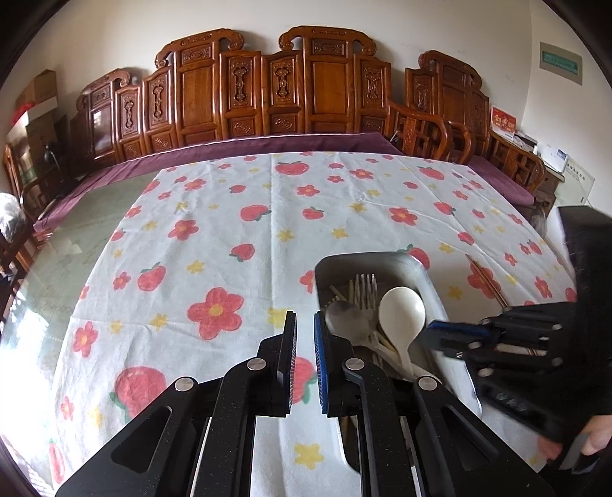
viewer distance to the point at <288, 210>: 39.1 centimeters
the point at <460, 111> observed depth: 102.7 centimeters
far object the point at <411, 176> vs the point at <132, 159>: The point at <132, 159>
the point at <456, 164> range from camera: 63.7 centimeters
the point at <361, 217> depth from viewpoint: 38.3 centimeters
